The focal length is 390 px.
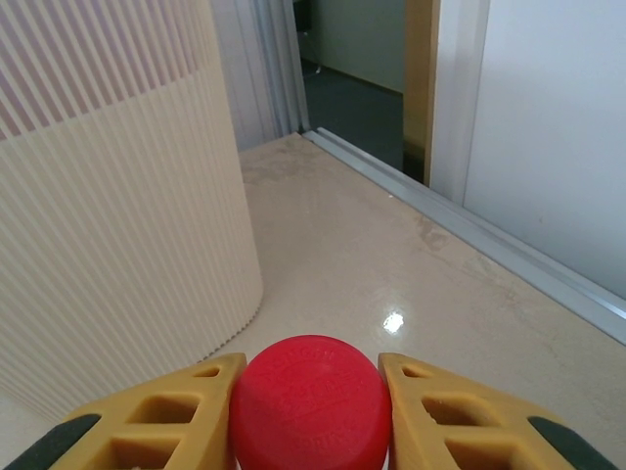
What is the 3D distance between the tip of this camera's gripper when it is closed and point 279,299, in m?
0.247

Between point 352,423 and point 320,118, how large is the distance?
2666 millimetres

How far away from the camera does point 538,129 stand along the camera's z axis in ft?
1.210

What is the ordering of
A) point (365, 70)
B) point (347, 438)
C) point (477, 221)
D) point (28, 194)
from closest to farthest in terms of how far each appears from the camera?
point (347, 438) < point (28, 194) < point (477, 221) < point (365, 70)

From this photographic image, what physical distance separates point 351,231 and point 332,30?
3155 millimetres

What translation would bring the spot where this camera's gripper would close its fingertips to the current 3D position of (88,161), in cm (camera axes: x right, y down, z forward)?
(-10.8, -6.8, 9.1)

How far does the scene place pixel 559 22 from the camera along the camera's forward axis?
0.316 metres

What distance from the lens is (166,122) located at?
20.3cm

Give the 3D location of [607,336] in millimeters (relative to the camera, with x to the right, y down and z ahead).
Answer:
(208, 73, 267)

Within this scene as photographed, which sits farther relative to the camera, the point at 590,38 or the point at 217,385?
the point at 590,38

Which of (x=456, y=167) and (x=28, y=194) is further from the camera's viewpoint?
(x=456, y=167)

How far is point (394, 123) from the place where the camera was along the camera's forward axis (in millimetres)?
2348

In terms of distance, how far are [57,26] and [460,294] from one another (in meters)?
0.307

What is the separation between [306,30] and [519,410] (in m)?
3.787

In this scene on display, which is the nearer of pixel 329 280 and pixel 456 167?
pixel 329 280

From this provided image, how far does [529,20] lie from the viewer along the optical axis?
1.108 ft

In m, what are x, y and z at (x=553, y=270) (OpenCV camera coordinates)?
(0.207, 0.032, 0.326)

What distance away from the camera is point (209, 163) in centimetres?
23.4

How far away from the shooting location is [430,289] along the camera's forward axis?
324mm

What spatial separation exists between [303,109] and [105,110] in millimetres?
483

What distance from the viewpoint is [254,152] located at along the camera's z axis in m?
0.586

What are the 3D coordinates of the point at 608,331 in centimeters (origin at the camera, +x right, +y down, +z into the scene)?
(21.2, 7.0, 27.1)

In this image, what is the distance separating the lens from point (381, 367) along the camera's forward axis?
8.3 centimetres

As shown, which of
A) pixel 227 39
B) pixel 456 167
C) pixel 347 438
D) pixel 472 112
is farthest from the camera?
pixel 227 39

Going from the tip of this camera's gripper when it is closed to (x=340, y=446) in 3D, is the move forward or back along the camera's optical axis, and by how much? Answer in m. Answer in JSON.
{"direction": "back", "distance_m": 0.028}

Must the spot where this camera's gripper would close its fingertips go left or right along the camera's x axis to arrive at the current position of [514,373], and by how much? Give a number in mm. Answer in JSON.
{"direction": "right", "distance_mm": 136}

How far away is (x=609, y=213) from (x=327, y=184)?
11.28 inches
